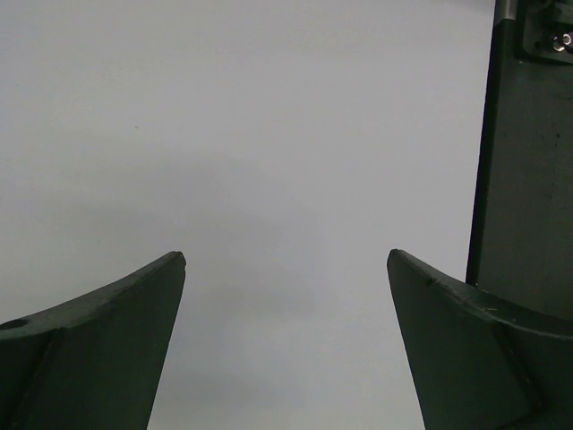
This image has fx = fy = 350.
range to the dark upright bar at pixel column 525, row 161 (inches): 11.6
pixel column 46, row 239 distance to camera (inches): 9.8
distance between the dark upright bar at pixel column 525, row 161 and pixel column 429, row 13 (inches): 6.1
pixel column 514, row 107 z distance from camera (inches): 11.7
